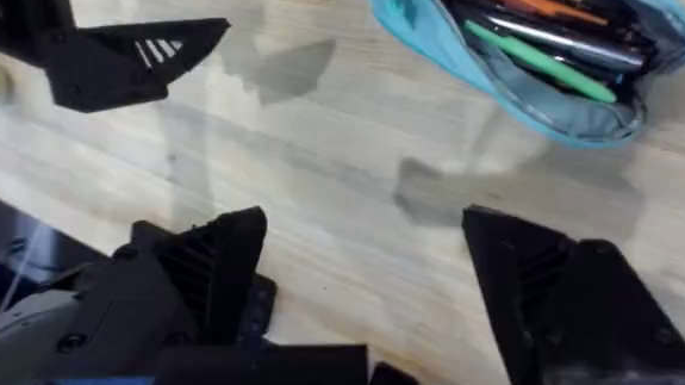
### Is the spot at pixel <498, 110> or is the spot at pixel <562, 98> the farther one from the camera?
The spot at pixel <498, 110>, it's more distant.

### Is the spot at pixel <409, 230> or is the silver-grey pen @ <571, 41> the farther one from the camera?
The spot at pixel <409, 230>, it's more distant.

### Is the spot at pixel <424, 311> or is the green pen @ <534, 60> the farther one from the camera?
The spot at pixel <424, 311>, it's more distant.

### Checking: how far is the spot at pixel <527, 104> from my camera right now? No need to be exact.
Looks like 0.26 meters.

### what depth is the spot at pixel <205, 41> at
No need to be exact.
About 0.27 meters.

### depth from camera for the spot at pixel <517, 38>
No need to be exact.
Approximately 0.29 meters.

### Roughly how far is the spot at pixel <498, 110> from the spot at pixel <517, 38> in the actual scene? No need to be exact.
approx 0.07 meters

